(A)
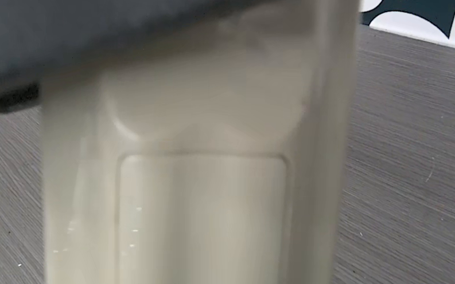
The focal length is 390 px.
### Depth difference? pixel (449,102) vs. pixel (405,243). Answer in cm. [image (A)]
8.9 centimetres.

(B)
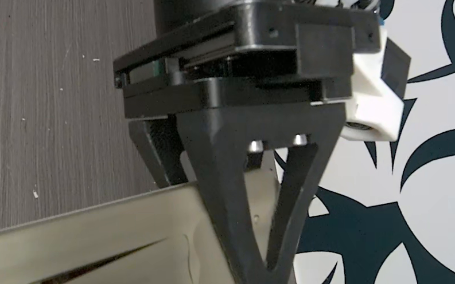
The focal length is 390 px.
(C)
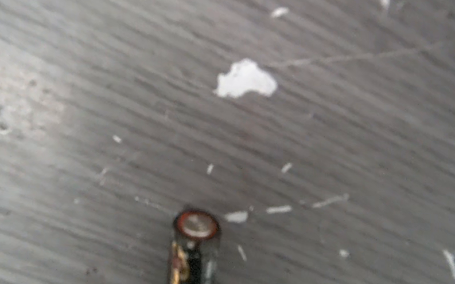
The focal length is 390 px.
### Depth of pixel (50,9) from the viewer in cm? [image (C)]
6.3 centimetres.

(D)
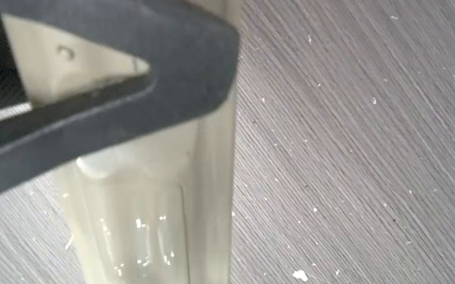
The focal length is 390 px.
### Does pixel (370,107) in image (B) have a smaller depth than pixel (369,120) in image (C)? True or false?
False.

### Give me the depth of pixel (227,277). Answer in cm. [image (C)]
9.1 centimetres.

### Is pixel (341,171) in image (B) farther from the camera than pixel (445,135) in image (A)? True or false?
True.

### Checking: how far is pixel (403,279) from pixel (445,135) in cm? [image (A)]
15.6 centimetres.

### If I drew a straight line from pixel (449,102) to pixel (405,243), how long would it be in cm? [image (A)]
17.0 centimetres.

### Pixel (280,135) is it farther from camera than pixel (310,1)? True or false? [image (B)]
False.

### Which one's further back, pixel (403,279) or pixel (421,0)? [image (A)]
Pixel (421,0).

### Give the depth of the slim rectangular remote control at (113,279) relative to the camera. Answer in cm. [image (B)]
12.4 centimetres.

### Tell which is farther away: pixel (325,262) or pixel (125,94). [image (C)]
Pixel (325,262).

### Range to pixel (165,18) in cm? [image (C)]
6.6 centimetres.

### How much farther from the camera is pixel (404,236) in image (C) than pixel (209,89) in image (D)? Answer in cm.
2.3 centimetres.

